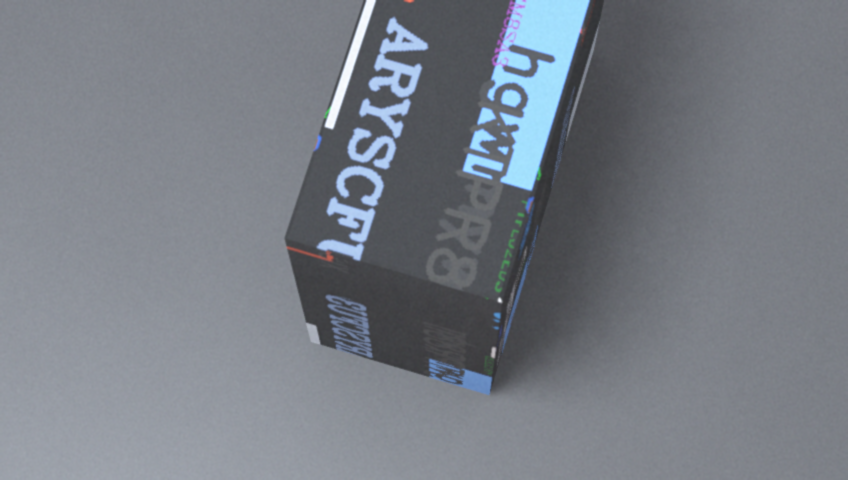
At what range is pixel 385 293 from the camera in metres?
0.44

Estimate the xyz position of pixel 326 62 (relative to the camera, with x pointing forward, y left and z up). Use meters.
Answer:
(0.527, 0.024, 0.043)

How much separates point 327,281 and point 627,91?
11.6 centimetres

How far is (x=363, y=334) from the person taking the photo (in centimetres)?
48.1

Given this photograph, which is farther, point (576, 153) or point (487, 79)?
point (576, 153)

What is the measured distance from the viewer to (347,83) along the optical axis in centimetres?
42.4

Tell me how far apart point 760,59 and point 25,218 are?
18.1cm

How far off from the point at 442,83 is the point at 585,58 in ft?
0.23

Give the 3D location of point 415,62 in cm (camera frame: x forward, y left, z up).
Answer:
(42.5, 0.2, 3.5)

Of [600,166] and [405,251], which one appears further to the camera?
[600,166]

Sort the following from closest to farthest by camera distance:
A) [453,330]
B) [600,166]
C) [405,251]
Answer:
1. [405,251]
2. [453,330]
3. [600,166]

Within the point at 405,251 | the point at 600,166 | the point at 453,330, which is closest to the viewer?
the point at 405,251

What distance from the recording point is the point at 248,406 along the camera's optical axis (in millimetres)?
505

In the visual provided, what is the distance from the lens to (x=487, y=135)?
421mm

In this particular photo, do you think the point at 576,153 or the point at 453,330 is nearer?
the point at 453,330

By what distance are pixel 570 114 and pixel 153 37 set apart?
4.22 inches

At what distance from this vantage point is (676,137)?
52.1 centimetres

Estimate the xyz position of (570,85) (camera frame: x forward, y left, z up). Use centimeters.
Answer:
(44.0, -3.0, 3.1)

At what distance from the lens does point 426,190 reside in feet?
1.37

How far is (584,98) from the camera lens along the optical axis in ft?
1.72

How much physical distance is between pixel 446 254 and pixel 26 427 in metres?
0.14

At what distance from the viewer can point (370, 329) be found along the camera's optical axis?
474mm

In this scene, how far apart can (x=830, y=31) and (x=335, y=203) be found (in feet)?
0.54
